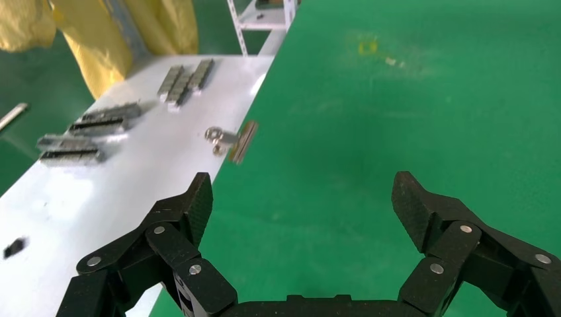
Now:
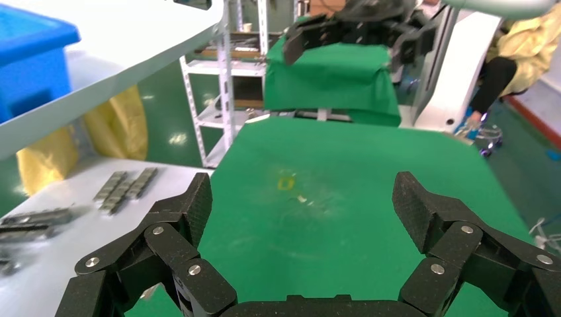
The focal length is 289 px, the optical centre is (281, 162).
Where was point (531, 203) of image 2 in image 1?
out of view
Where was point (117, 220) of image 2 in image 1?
[184, 112]
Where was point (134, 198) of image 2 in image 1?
[196, 90]
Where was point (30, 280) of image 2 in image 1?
[121, 165]
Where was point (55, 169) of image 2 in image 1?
[115, 69]
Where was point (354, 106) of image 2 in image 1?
out of view
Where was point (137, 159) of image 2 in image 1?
[191, 54]
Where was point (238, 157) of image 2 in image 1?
[305, 27]
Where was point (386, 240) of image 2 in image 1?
[504, 93]
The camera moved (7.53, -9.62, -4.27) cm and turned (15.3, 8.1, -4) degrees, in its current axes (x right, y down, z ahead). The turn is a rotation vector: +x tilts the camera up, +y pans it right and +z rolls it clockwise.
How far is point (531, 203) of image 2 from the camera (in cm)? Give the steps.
In image 1: out of view, so can't triangulate
Depth ≈ 172.4 cm
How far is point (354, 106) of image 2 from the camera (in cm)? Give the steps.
In image 1: out of view, so can't triangulate
Depth ≈ 135.7 cm
